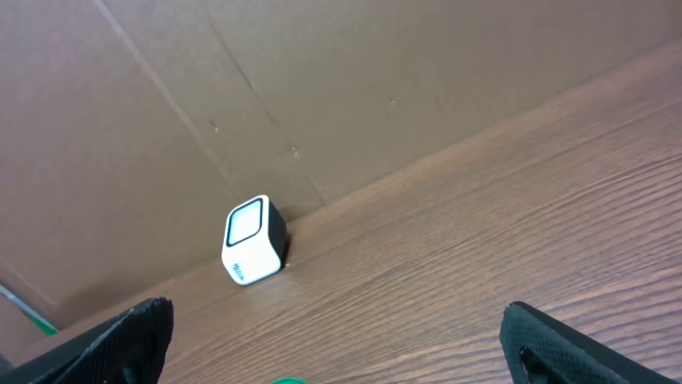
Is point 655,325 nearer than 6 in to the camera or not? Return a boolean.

false

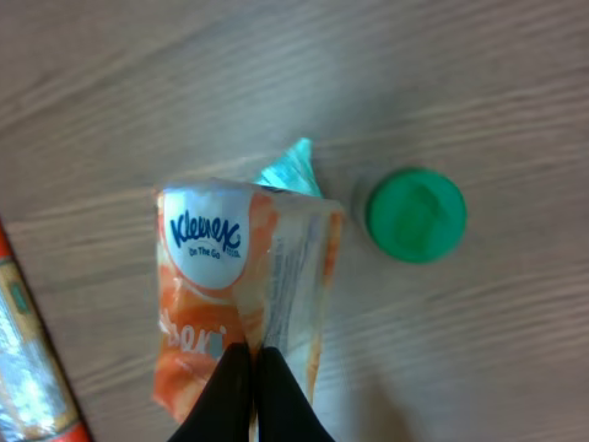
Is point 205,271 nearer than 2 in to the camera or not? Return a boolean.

false

